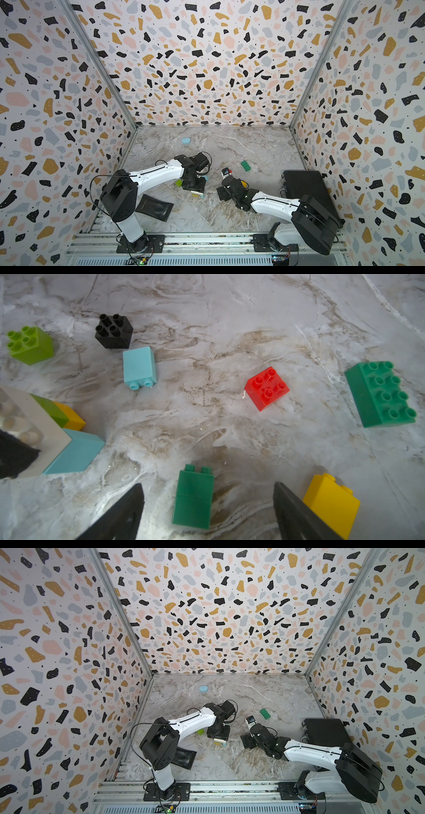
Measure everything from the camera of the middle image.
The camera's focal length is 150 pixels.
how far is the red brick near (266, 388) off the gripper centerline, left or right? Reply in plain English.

It's 58 mm right.

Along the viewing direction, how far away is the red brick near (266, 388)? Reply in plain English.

The red brick near (266, 388) sits about 154 mm away.

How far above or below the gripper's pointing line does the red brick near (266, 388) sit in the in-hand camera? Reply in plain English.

Should be 34 mm up.

